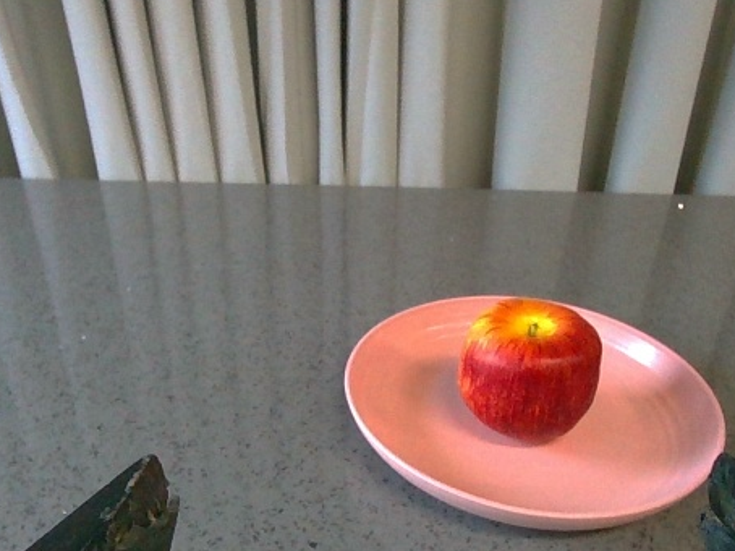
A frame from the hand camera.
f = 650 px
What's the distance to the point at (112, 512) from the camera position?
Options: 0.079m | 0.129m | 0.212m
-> 0.079m
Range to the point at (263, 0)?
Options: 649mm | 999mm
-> 649mm
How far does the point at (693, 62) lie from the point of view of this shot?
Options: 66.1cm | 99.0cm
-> 66.1cm
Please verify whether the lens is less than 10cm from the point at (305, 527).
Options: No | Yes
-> No
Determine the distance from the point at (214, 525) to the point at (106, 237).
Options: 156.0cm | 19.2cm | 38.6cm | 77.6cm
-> 38.6cm
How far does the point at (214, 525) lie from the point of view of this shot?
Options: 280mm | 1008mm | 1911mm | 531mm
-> 280mm
